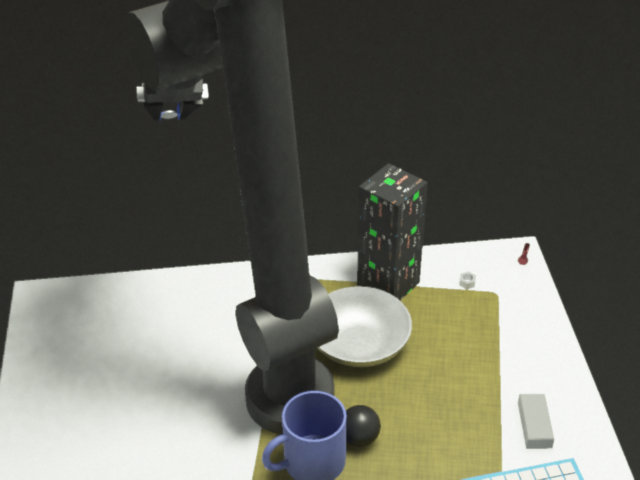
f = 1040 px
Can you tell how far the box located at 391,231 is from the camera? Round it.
5 ft

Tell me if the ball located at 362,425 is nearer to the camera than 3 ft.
no

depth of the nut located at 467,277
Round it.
6 ft

